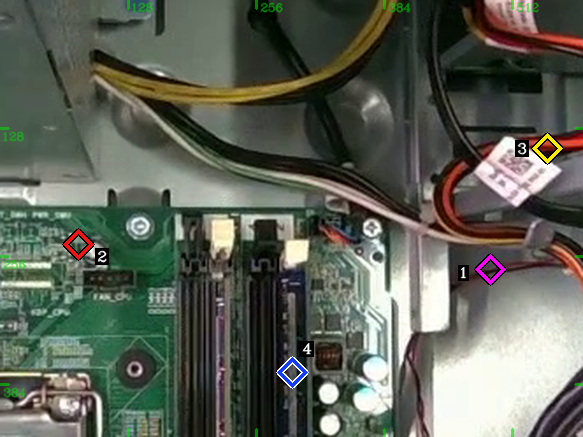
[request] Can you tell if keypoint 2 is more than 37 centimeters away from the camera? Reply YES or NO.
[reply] NO
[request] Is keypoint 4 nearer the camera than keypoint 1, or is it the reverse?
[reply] Keypoint 4 is closer to the camera.
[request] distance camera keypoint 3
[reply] I'd estimate 18.2 centimeters.
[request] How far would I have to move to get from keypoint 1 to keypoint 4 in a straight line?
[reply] Straight line: 8.5 centimeters.
